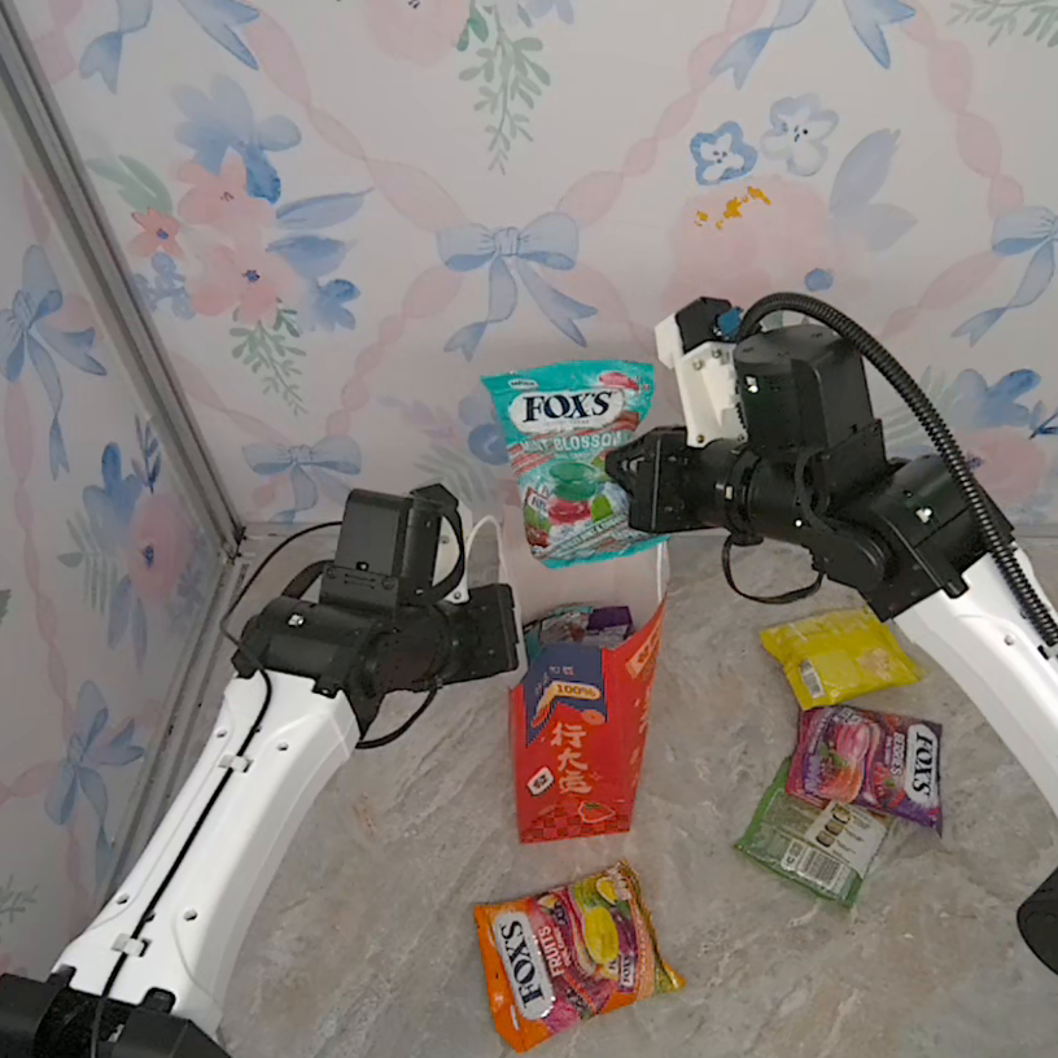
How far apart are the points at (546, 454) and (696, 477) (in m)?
0.171
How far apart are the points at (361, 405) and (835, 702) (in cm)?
63.7
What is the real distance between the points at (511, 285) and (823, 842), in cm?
65.6
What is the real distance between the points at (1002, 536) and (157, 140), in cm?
84.1
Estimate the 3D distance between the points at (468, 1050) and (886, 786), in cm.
46.5
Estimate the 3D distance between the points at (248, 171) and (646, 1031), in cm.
87.5
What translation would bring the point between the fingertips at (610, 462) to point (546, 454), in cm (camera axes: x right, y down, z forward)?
-4.9, -1.1, 3.1
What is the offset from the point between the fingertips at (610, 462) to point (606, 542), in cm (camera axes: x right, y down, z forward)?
-0.4, 5.5, 4.4
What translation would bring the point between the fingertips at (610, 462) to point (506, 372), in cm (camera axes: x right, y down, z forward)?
-8.0, -7.3, 2.8
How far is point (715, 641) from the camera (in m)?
1.128
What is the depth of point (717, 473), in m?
0.602
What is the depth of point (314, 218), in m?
0.956
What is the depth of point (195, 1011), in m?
0.420
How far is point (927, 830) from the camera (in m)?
0.958
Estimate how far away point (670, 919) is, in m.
0.914
